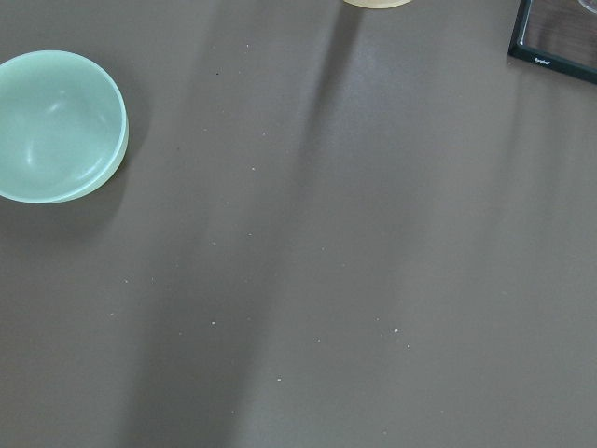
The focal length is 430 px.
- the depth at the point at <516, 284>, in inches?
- 16.1 inches.
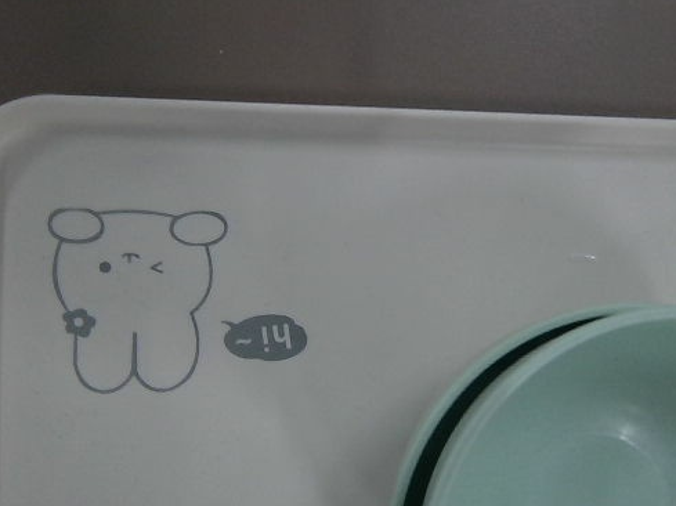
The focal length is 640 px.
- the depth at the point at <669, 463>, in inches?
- 7.8 inches.
